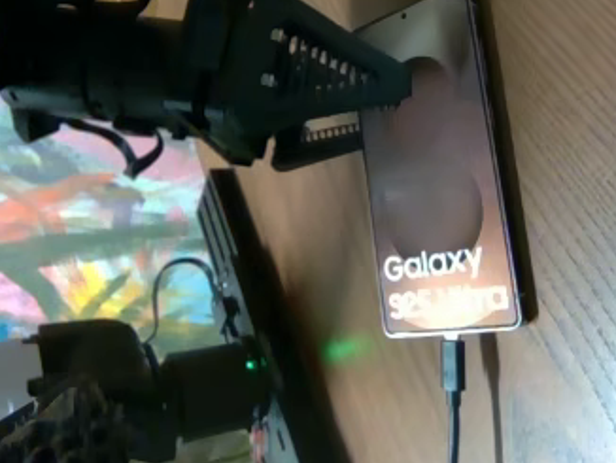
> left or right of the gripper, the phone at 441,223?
Right.
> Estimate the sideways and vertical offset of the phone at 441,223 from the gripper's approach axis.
Right by 2.1 cm, down by 6.9 cm.
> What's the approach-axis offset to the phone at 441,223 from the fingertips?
18.6 cm.
